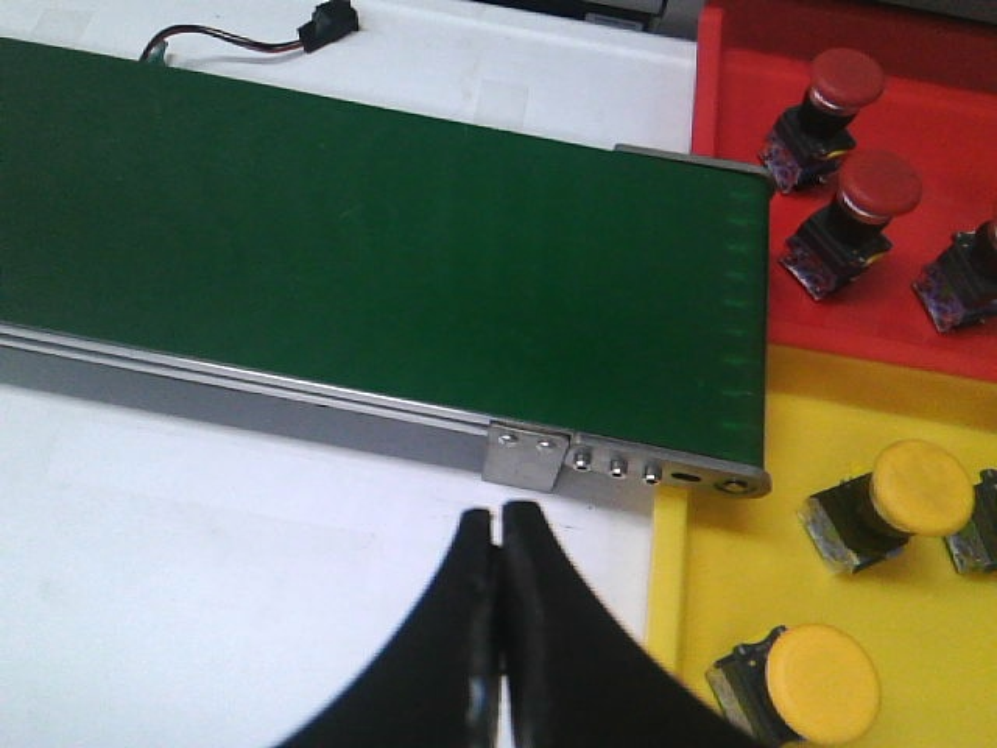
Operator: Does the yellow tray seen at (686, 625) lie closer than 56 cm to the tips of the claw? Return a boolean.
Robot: True
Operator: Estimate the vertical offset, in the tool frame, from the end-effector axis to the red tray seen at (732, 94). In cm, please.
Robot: 5.6 cm up
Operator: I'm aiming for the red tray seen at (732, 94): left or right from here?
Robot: Right
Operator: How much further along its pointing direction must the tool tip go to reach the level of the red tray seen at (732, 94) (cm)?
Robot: Approximately 41.6 cm
